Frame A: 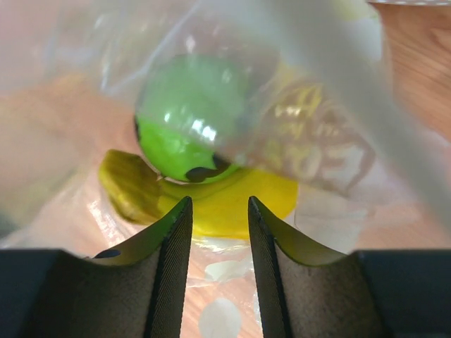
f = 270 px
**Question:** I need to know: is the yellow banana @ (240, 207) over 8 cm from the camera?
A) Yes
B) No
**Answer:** A

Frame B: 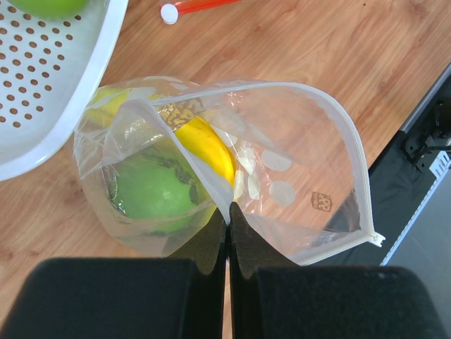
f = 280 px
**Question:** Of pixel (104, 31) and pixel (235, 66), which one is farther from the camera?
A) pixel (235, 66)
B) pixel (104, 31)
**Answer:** A

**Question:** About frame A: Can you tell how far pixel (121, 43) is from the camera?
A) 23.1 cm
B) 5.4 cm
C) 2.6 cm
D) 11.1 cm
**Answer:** A

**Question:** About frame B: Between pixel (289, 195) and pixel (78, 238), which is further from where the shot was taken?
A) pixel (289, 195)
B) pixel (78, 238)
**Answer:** A

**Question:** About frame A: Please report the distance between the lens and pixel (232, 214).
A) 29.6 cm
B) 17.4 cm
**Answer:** B

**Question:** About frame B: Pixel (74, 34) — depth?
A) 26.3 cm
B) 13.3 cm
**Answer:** A

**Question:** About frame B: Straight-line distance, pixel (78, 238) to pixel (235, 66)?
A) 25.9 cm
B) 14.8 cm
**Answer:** A

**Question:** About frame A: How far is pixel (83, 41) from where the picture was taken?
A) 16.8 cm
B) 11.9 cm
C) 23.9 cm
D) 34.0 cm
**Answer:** C

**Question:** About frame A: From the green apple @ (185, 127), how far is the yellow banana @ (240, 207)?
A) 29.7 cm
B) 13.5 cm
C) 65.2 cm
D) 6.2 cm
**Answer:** D

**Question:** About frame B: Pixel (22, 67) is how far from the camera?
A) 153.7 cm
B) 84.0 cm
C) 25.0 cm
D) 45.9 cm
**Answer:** C

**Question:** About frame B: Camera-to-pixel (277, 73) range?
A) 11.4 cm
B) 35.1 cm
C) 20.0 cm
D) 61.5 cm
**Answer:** B

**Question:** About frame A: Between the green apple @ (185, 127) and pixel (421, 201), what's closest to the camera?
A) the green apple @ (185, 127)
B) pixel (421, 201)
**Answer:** A

